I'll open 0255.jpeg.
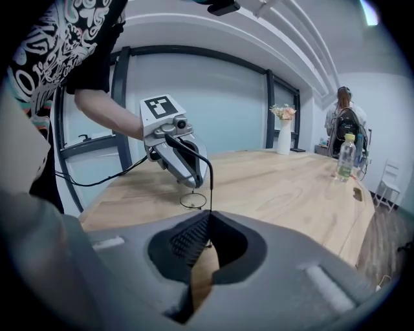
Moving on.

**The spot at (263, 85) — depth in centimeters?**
The camera is 107.5 centimeters from the spot at (263, 85).

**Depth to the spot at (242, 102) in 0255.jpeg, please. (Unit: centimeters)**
Looks like 104.9 centimeters.

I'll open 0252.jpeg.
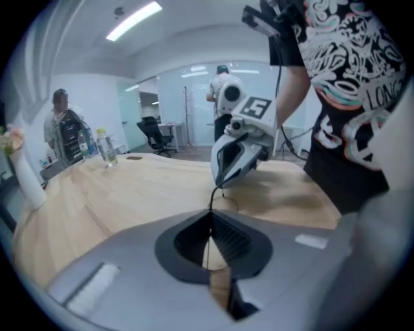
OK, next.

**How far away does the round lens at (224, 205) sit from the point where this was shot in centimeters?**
17.8 centimeters from the camera.

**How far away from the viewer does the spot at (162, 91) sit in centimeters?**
Estimated at 259.3 centimeters.

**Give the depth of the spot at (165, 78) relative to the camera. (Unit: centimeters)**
That's 239.0 centimeters.

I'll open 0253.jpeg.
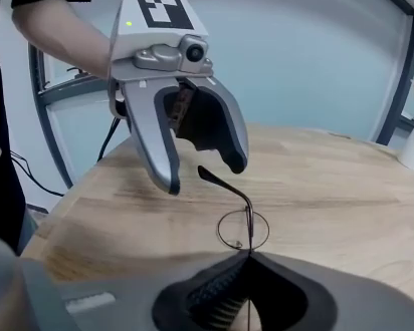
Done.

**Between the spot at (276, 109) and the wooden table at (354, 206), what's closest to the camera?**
The wooden table at (354, 206), it seems.

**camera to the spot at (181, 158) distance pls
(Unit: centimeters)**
The spot at (181, 158) sits about 28.6 centimeters away.

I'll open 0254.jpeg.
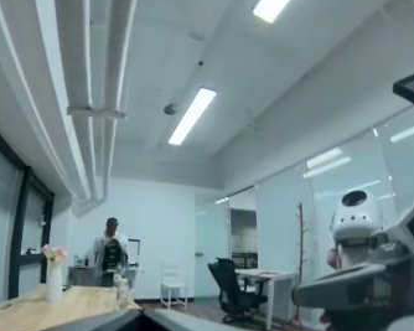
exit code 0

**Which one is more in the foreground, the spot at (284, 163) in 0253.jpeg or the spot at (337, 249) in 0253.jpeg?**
Looks like the spot at (337, 249) in 0253.jpeg.

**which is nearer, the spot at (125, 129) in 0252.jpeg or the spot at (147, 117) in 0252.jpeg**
The closer one is the spot at (147, 117) in 0252.jpeg.

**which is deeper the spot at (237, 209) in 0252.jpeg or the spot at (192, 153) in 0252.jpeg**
The spot at (192, 153) in 0252.jpeg is the more distant one.

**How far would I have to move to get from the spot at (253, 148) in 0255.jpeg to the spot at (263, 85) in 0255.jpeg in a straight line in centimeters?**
approx 95.5 centimeters

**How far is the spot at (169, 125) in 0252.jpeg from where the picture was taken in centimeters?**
That's 235.9 centimeters.

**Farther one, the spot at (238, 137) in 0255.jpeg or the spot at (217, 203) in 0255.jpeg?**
The spot at (238, 137) in 0255.jpeg is further.

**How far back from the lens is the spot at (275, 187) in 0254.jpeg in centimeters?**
The camera is 365.5 centimeters from the spot at (275, 187) in 0254.jpeg.

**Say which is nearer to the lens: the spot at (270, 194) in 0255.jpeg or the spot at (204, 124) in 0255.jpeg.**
The spot at (270, 194) in 0255.jpeg is closest.

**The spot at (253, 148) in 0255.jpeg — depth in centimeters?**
Estimated at 128.2 centimeters.

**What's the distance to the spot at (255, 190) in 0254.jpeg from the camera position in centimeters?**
The spot at (255, 190) in 0254.jpeg sits about 410.2 centimeters away.

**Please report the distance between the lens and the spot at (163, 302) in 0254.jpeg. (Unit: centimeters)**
306.1 centimeters.

